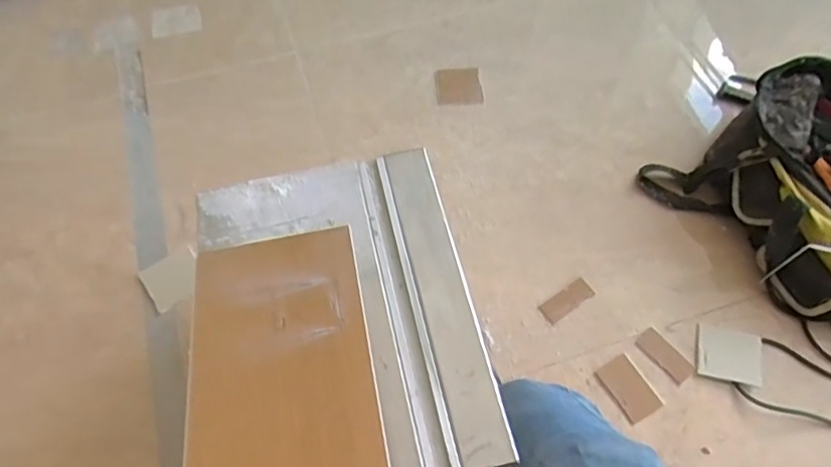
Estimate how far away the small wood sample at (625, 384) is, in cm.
85.9
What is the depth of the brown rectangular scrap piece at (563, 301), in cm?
92.3
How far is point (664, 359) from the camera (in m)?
0.879
